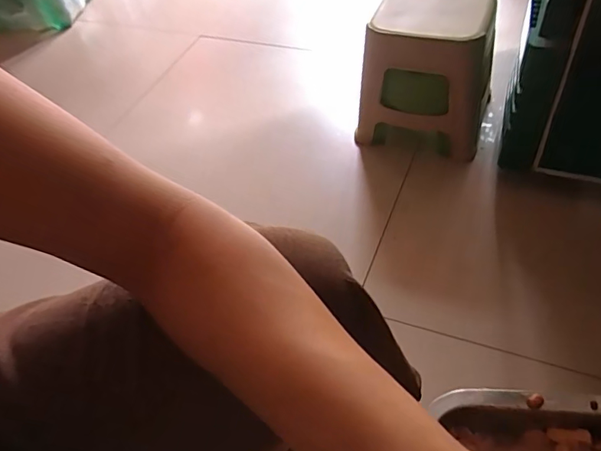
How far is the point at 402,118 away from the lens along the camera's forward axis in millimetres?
1059

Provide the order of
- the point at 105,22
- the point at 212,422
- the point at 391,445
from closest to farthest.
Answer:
the point at 391,445, the point at 212,422, the point at 105,22

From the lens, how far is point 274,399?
23.6cm

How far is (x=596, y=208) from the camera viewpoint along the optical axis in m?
0.886

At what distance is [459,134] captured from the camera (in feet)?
3.334

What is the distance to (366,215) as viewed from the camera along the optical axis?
1.230m

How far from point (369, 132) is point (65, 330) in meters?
0.883

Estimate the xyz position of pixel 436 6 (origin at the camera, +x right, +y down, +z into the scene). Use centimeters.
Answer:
(28.3, -44.8, 97.1)

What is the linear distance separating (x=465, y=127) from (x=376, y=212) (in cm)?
31.5

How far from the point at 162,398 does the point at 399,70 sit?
2.723ft

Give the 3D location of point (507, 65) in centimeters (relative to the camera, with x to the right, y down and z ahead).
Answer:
(59.7, -45.6, 132.8)

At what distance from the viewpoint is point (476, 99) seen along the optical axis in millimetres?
958

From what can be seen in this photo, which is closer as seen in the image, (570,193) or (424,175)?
(570,193)

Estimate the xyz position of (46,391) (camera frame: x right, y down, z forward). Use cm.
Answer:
(-19.0, 12.6, 36.4)

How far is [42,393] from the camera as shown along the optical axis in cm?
36.4

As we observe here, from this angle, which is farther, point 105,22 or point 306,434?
point 105,22

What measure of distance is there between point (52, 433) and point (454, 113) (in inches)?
35.47

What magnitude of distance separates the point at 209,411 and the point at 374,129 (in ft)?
2.744

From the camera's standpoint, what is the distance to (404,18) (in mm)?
1016

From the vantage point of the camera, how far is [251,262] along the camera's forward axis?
0.269 m

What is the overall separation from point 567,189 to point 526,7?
59.0 cm

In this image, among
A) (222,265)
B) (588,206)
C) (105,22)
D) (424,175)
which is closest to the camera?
(222,265)
